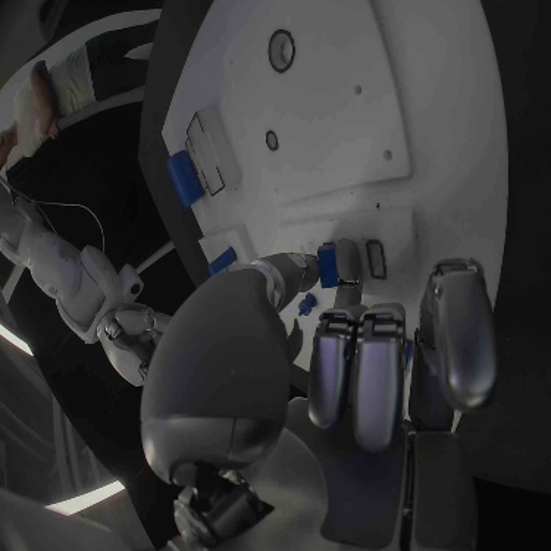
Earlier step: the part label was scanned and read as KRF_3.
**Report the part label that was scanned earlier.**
The scanned part label was KRF_3.

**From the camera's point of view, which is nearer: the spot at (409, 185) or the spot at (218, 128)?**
the spot at (409, 185)

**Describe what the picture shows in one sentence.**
A robotic hand with metallic grey fingers holds a small blue block over a white surface with holes and slots, with other blue pieces nearby and a white robot arm off to the left.

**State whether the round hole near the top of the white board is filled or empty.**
The round hole is empty.

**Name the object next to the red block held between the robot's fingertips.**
The held block is blue, not red.

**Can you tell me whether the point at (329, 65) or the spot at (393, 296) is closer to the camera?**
the point at (329, 65)

